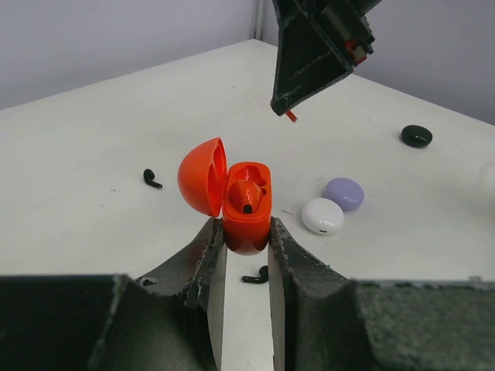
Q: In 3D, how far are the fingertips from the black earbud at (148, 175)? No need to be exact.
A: The black earbud at (148, 175) is 274 mm away.
